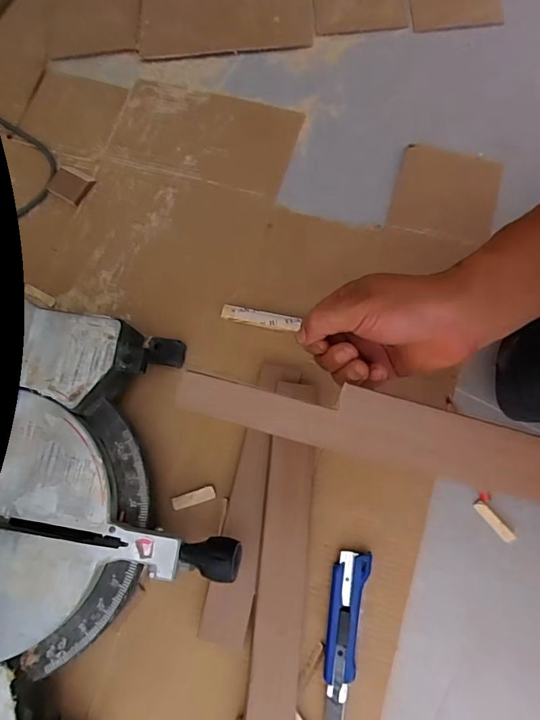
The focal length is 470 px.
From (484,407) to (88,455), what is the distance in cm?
43.9

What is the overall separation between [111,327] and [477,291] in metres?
0.363

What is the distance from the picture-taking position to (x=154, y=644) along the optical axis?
0.495m

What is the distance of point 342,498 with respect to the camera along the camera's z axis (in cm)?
51.5

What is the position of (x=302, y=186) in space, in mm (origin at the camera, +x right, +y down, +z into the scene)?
(42, -229, 614)

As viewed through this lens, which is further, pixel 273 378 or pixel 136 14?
pixel 136 14

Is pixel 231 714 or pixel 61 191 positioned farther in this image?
pixel 61 191

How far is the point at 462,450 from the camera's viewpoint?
0.326 m

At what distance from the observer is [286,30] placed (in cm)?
69.6

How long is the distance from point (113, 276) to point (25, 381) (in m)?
0.183

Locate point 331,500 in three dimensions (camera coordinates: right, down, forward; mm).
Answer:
(68, 156, 516)

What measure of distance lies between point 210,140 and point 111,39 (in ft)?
0.753

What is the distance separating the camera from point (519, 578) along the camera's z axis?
50.3 centimetres

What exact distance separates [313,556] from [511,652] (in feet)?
0.744

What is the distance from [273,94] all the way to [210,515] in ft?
1.896

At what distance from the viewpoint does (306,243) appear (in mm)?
601

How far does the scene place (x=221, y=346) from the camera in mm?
576

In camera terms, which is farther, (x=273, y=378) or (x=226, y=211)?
(x=226, y=211)

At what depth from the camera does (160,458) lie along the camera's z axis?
53.3 centimetres

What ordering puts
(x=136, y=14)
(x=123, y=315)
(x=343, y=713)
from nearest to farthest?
1. (x=343, y=713)
2. (x=123, y=315)
3. (x=136, y=14)

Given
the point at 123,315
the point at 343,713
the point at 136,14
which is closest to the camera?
the point at 343,713

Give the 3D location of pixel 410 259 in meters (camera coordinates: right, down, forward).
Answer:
(0.179, -0.127, 0.590)

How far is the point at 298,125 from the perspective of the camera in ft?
2.117
